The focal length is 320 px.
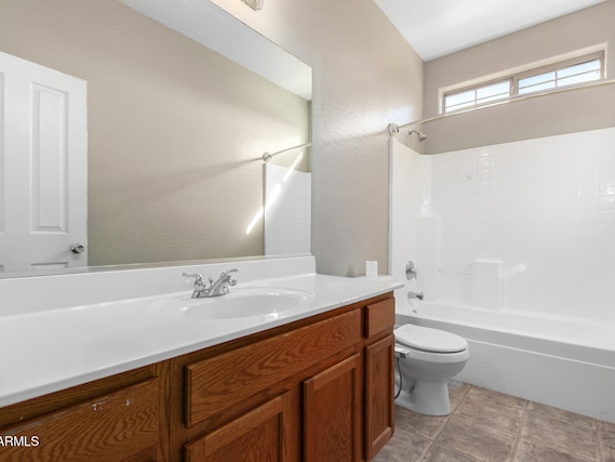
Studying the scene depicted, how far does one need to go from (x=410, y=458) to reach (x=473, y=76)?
3.07 m

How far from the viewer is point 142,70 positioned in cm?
114

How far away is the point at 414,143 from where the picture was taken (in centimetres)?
306

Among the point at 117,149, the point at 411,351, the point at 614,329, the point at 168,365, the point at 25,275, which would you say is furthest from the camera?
the point at 614,329

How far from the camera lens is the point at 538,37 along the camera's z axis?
2.67m

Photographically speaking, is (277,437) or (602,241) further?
(602,241)

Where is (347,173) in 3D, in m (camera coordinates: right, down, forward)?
(0.26, -0.37, 2.10)

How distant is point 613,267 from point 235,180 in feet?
9.15

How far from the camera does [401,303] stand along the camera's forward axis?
2661mm

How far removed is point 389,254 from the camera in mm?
2563

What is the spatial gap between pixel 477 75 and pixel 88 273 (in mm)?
3357

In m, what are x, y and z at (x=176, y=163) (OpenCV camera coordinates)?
(-0.50, -0.26, 1.24)

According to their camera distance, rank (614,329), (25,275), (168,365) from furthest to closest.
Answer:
(614,329) → (25,275) → (168,365)

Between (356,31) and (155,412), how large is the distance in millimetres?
2378

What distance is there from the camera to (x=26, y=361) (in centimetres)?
57

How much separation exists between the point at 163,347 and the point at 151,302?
1.55ft

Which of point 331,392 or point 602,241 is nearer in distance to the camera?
point 331,392

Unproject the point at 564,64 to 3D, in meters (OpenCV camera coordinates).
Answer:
(2.14, -1.38, 2.67)

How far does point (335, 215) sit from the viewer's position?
202cm

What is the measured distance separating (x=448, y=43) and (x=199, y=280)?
3.03 metres

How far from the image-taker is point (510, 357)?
2068 millimetres

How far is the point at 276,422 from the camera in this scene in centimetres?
92

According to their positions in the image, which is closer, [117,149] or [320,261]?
[117,149]
